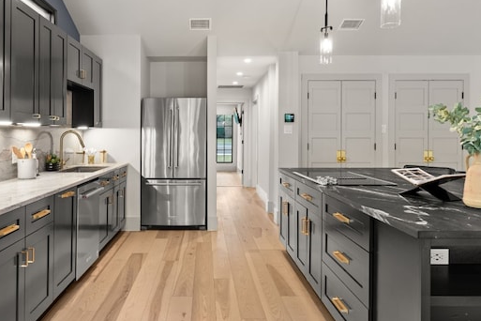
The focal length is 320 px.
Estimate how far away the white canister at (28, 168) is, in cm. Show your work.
Edge pixels: (16, 168), (37, 168)
Actual span ≈ 19.2 cm
Span in pixels = 37 − 16 = 21 px
Depth = focal length × actual span / span in pixels = 320 × 19.2 / 21 = 292.6 cm
